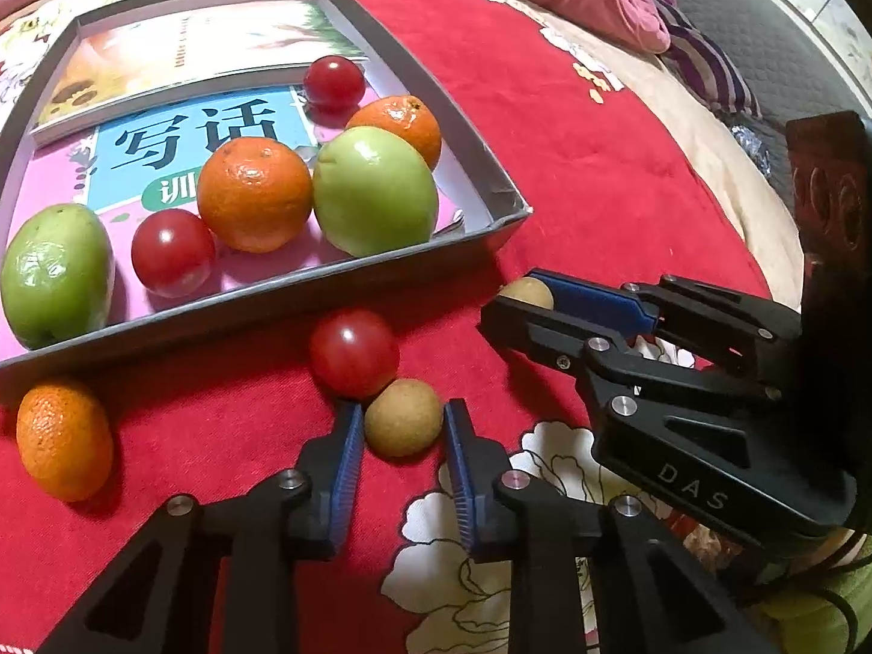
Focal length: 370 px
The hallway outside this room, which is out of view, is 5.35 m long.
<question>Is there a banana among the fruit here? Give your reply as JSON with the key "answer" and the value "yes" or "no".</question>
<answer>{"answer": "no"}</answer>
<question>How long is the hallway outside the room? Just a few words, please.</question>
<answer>5.35 m long</answer>
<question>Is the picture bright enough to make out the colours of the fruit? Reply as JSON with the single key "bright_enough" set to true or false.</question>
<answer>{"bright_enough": true}</answer>
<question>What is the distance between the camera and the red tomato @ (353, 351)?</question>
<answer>Relative to the camera, the red tomato @ (353, 351) sits at a depth of 11 cm.</answer>
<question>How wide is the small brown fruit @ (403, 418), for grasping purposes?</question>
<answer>The small brown fruit @ (403, 418) is approximately 3 cm in width.</answer>
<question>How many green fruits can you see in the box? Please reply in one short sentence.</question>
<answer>There are two green fruits in the box.</answer>
